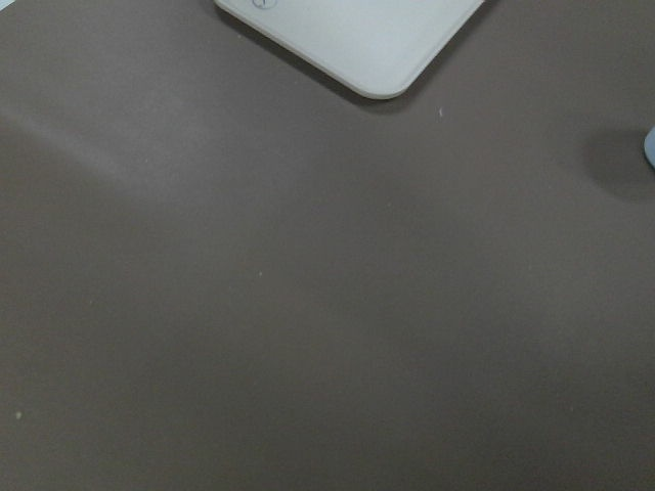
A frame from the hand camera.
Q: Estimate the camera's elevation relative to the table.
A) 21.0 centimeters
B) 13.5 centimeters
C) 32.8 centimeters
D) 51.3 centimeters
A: C
